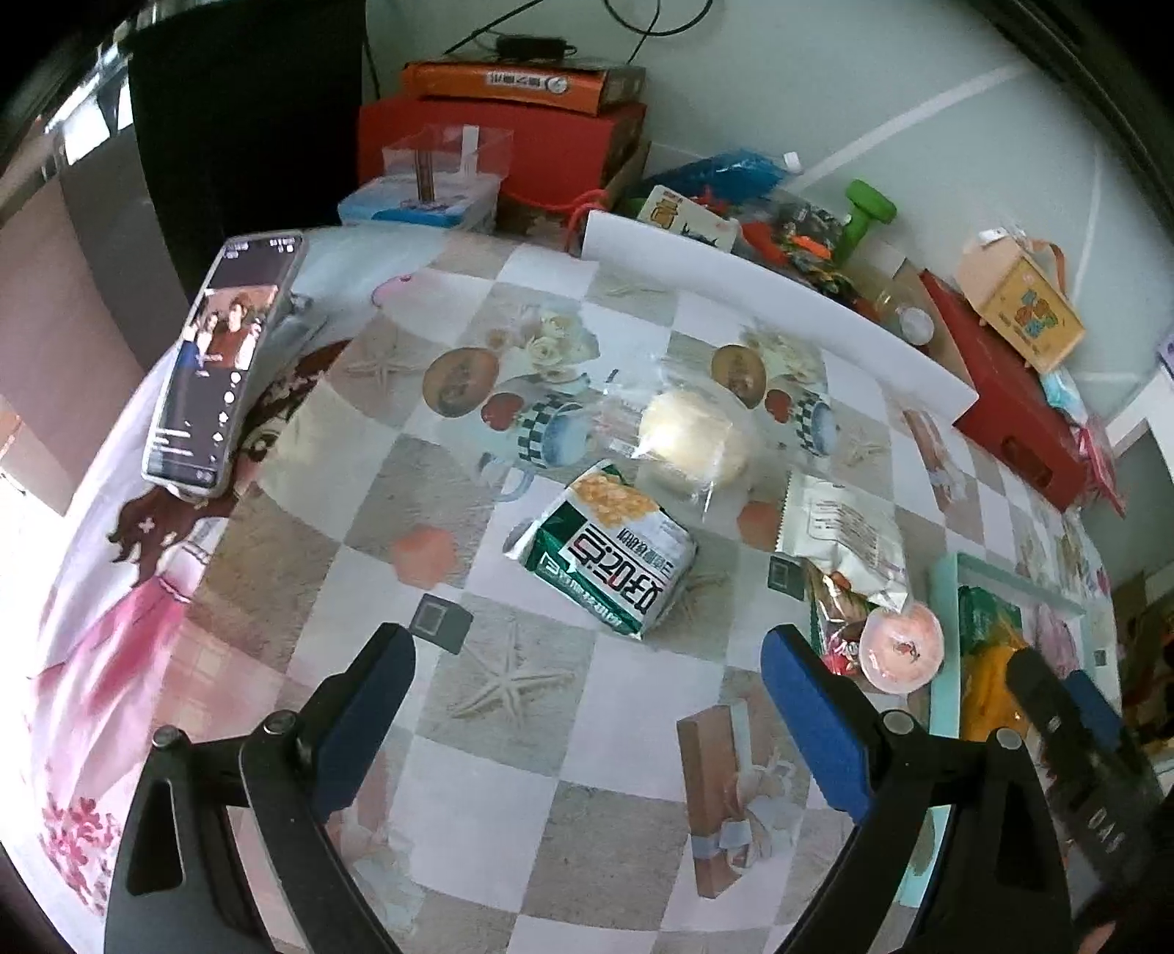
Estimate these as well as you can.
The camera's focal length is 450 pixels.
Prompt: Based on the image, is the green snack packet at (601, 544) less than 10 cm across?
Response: yes

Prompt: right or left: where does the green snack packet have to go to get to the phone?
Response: left

